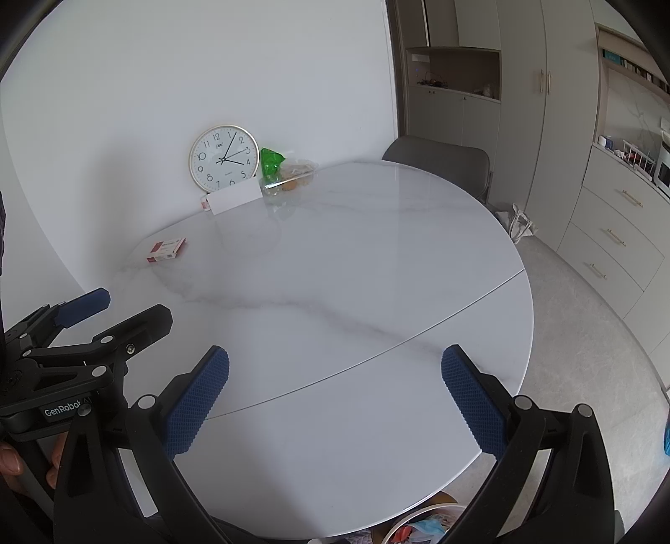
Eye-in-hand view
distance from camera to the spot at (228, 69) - 59.0 centimeters
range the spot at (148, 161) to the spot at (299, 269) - 69.4 centimeters
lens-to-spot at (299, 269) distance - 57.4 centimeters
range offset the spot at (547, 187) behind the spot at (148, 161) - 64.3 centimeters
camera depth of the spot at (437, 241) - 58.6 centimeters
